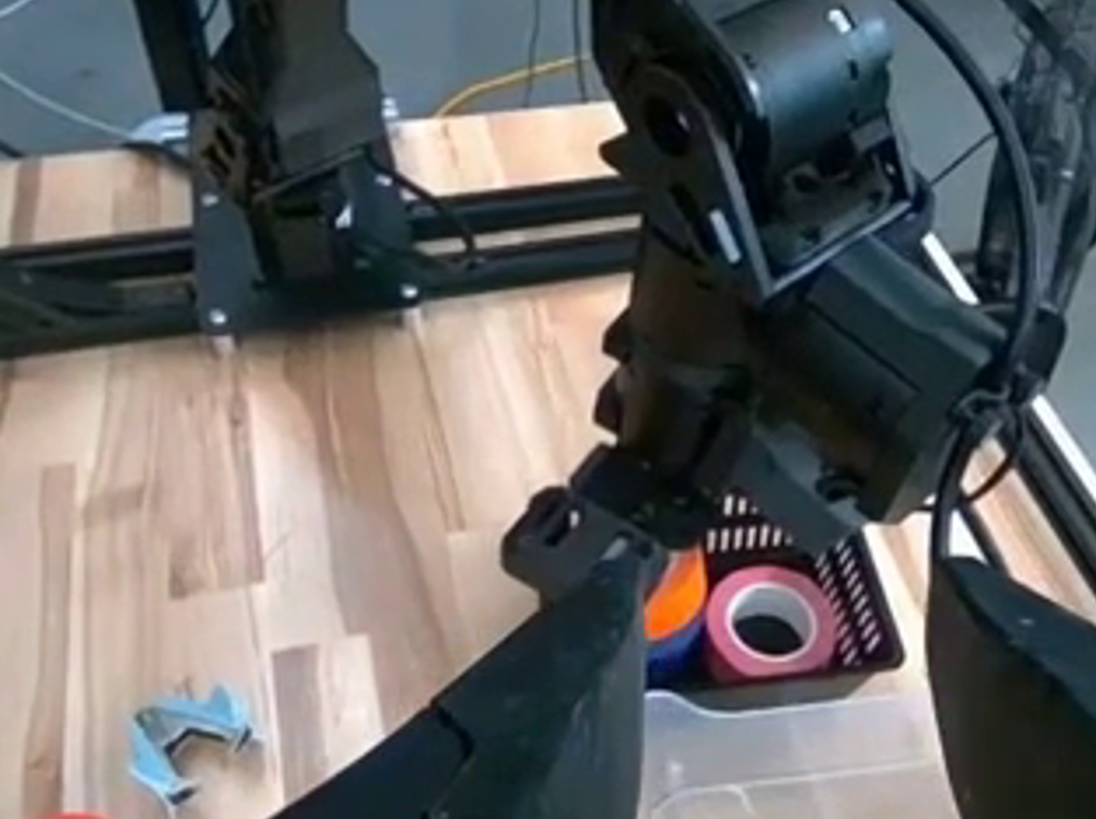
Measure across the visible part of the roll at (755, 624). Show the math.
Actual size ≈ 6.1 cm
Edge pixels: (705, 624), (835, 624)
Size in the image = 835 - 705 = 130 px
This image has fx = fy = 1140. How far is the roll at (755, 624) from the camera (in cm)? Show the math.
Depth = focal length × actual size / size in the image = 1140 × 6.1 / 130 = 53.5 cm
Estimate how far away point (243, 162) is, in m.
0.593
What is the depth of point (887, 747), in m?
0.527
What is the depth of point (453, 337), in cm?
67.4
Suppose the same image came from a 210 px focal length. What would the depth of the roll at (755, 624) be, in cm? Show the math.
Depth = focal length × actual size / size in the image = 210 × 6.1 / 130 = 9.9 cm
